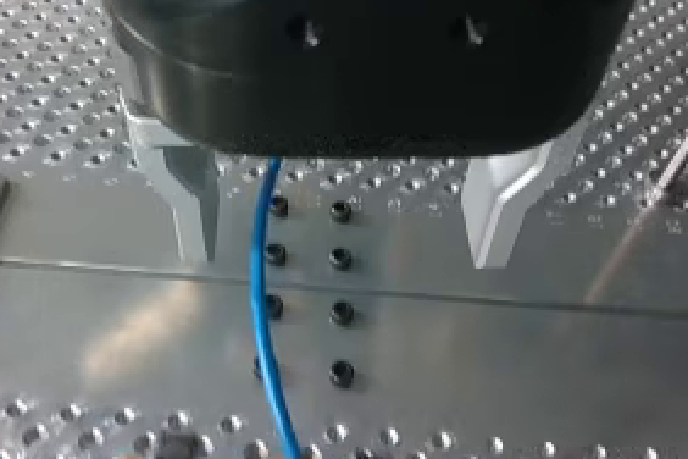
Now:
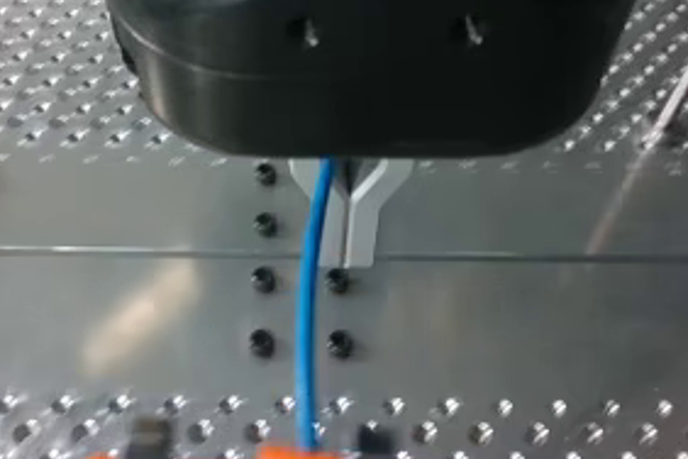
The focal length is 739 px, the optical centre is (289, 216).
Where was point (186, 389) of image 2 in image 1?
[189, 406]
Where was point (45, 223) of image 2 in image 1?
[64, 239]
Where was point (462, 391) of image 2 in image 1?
[459, 426]
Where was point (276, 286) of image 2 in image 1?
[283, 314]
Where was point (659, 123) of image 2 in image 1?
[661, 182]
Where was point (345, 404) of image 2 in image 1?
[344, 432]
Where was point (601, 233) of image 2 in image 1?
[599, 284]
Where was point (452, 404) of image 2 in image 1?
[447, 438]
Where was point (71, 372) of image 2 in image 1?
[79, 382]
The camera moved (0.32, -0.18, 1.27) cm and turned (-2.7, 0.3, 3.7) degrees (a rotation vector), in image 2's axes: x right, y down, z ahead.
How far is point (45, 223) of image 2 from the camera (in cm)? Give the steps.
In image 1: (64, 239)
Lens distortion: small
With the camera's turn undone = (64, 239) rotated by (2.7, -0.3, -3.7) degrees = (61, 219)
Parallax in x = 61 − 45 = 16 px
Pixels from centre = 61 − 289 = -228 px
Depth = (focal length × move right − pixels from centre × move ahead) / parallax = (739 × 0.32 − (-228) × 1.27) / 16 = (236.48 − (-289.56)) / 16 = 526.04 / 16 = 32.9 cm
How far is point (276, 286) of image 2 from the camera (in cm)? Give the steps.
In image 1: (283, 314)
Lens distortion: small
With the camera's turn undone = (283, 314) rotated by (2.7, -0.3, -3.7) degrees = (284, 279)
Parallax in x = 284 − 276 = 8 px, too small to triangulate
Depth ≈ 30.6 cm
